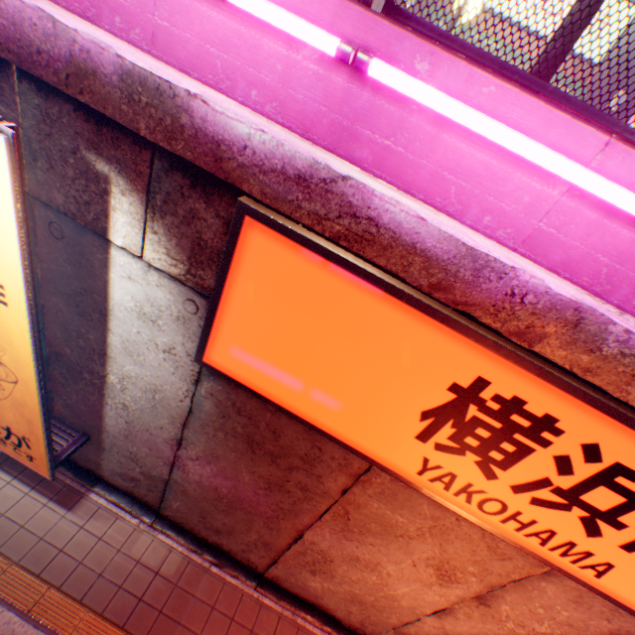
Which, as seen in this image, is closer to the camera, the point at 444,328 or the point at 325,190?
the point at 325,190

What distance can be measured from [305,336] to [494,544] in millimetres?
2947

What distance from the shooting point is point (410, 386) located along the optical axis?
2.46m

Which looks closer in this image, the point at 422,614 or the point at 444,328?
the point at 444,328

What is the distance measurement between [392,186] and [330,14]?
107 centimetres

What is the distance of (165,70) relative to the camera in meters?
2.03

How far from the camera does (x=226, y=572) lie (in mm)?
5281

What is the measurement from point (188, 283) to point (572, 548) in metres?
4.05

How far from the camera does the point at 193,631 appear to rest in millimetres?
4629

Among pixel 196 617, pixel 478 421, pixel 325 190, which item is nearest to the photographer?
pixel 325 190

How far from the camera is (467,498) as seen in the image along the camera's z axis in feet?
9.30

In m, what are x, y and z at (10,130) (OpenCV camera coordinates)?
(-1.81, -1.10, 1.87)

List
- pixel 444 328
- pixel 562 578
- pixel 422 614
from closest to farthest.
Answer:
pixel 444 328 → pixel 562 578 → pixel 422 614

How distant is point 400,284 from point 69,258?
3166mm

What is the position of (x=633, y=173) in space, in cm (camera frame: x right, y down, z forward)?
(185, -85, 186)

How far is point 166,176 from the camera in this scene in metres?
2.36

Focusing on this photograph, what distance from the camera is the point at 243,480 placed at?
4086mm

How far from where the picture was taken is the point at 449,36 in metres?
2.19

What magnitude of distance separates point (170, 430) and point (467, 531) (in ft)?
11.7

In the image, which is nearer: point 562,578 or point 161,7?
point 161,7

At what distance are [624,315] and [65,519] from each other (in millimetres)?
7339

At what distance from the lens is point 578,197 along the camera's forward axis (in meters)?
1.99

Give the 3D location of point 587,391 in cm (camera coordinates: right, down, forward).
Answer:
(177, 48, 208)
